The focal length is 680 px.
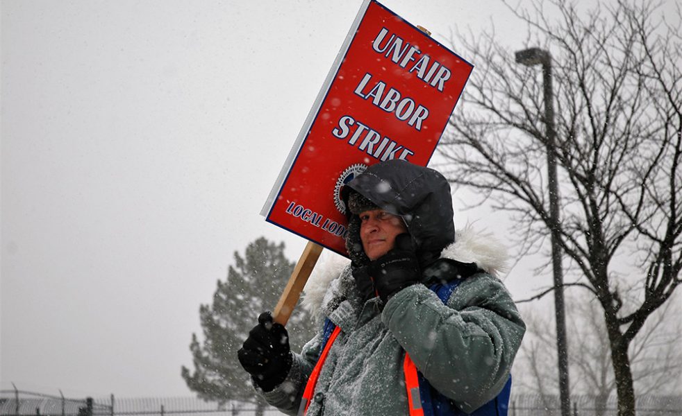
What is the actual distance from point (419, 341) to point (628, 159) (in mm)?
4853

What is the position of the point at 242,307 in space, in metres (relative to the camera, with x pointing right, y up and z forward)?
(-3.24, -3.29, 22.33)

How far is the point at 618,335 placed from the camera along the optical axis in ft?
19.7

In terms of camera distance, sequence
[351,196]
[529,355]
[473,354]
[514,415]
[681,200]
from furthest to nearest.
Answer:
[529,355], [514,415], [681,200], [351,196], [473,354]

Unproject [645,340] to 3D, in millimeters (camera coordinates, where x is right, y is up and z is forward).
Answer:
(7010, -3062, 15570)

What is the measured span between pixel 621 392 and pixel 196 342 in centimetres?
1844

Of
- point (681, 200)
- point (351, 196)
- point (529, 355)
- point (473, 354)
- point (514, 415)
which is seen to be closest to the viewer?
point (473, 354)

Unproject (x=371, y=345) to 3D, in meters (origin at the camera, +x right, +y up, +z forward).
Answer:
(0.11, -0.51, 2.53)

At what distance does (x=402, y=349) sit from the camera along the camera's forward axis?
7.97ft

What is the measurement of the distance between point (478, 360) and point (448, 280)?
1.32ft

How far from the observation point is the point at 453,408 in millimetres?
2346

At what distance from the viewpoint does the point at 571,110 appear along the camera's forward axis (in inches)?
257

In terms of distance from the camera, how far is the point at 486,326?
227 cm

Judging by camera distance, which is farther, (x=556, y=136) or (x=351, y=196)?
(x=556, y=136)

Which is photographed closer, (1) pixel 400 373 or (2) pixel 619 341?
(1) pixel 400 373

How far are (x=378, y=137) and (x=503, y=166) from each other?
13.2ft

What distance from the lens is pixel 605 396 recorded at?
11.9m

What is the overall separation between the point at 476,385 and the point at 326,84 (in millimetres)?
1531

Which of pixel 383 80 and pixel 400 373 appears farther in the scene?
pixel 383 80

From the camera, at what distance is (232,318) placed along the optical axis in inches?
884

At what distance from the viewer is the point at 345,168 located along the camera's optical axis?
123 inches

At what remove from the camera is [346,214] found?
10.1 feet

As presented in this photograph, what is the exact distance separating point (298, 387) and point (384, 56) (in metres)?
1.57
